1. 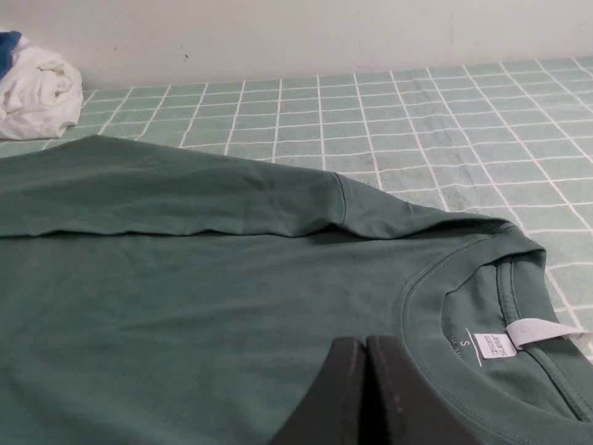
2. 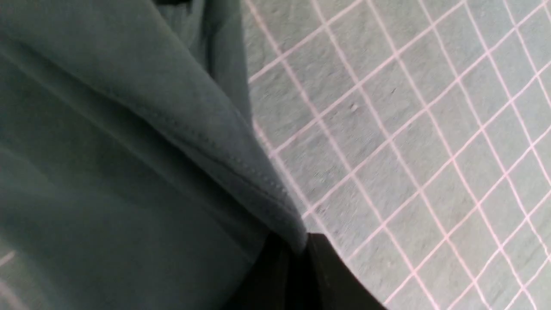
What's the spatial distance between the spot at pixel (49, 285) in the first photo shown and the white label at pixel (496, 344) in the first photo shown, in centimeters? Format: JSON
{"answer_cm": 29.9}
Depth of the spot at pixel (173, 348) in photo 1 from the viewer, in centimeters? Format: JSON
{"answer_cm": 34.1}
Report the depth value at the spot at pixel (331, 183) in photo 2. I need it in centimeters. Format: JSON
{"answer_cm": 27.6}
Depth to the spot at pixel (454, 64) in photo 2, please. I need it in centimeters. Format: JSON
{"answer_cm": 31.5}
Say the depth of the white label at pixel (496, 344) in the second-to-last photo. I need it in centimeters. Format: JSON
{"answer_cm": 31.4}
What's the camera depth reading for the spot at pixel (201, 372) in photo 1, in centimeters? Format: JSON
{"answer_cm": 32.2}
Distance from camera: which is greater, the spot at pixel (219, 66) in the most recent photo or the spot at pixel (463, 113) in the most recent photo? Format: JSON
{"answer": "spot at pixel (463, 113) in the most recent photo"}
